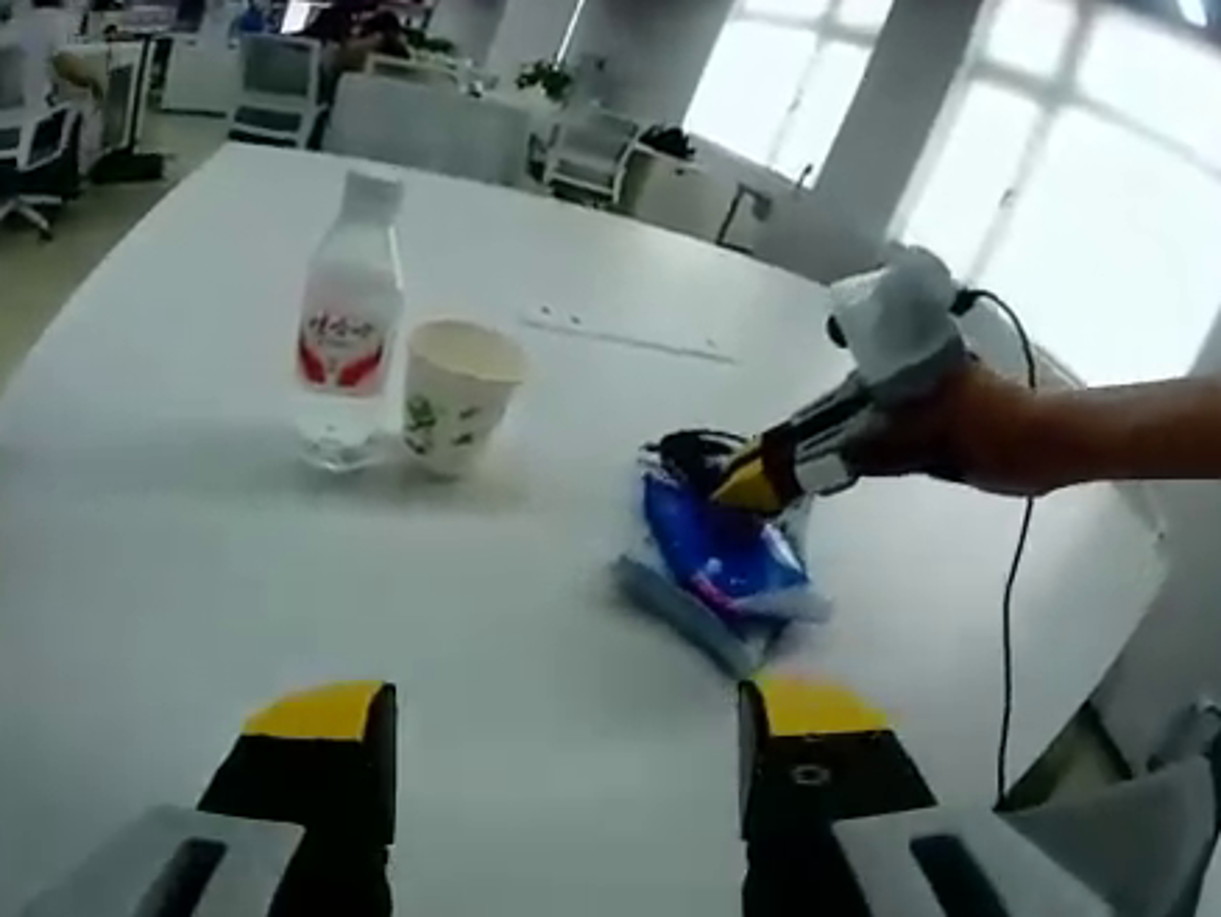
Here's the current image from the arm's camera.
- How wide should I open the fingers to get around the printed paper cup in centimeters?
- roughly 6.0 centimetres
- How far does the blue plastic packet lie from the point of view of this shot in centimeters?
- roughly 34.3 centimetres
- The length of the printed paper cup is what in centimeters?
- roughly 9.5 centimetres
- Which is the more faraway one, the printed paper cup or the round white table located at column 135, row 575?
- the printed paper cup
